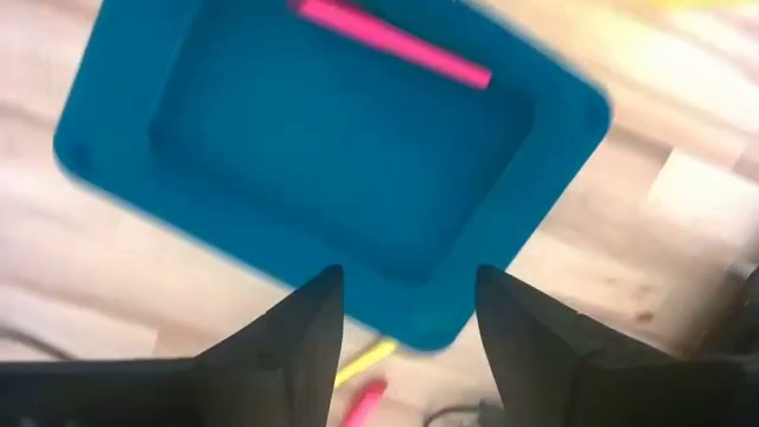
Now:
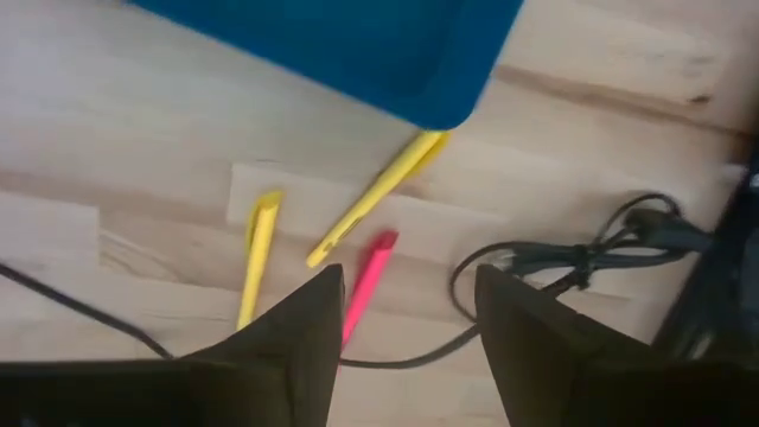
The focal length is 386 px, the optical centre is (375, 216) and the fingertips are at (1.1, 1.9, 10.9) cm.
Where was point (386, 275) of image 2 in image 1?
[375, 412]
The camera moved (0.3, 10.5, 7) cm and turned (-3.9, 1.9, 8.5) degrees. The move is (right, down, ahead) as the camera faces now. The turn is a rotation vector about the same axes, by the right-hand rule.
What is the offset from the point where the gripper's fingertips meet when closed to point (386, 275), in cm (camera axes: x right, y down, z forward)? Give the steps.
Same point in image 1: (375, 412)
Lens distortion: small
Without the rotation = (375, 412) rotated by (3.9, -1.9, -8.5) degrees = (389, 379)
Shift in y = 379 − 275 = 104 px
Pixels from centre = 379 − 216 = 163 px
Depth = (focal length × move down − pixels from centre × move ahead) / shift = (386 × 10.5 − 163 × 7) / 104 = (4053 − 1141) / 104 = 2912 / 104 = 28.0 cm
Right of the camera = (x − centre x) × depth / focal length = (386 − 375) × 28.0 / 386 = 0.8 cm
Down from the camera = (y − centre y) × depth / focal length = (275 − 216) × 28.0 / 386 = 4.3 cm
Offset = (right, down, depth) − fingertips = (0.8, 4.3, 28.0) − (1.1, 1.9, 10.9) = (-0.3, 2.4, 17.1) cm
Would the fingertips close on that exact spot? no
